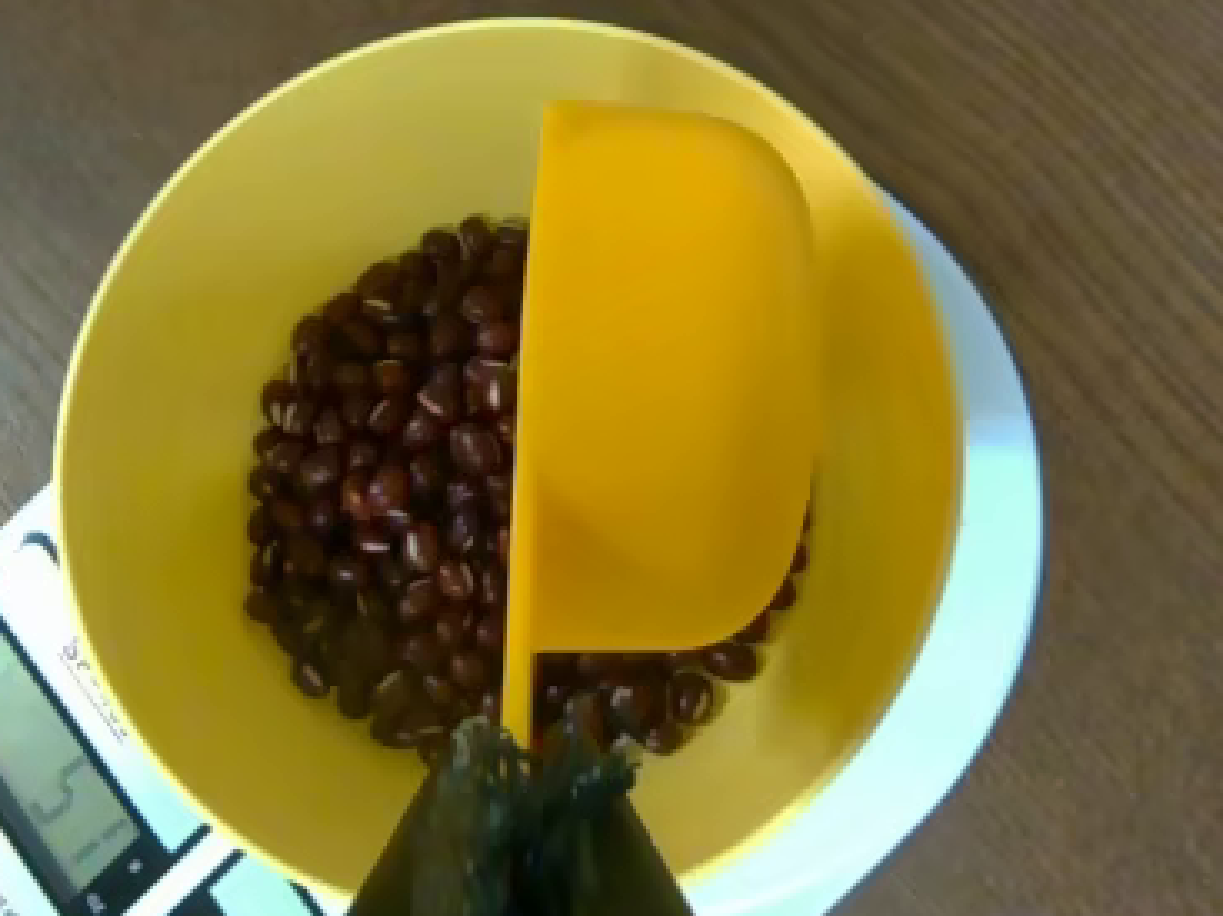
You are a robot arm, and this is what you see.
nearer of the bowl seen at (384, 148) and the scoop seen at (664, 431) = the scoop
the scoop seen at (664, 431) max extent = 2.2 in
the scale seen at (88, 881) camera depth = 7.8 in
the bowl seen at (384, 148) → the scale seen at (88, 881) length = 5.7 in
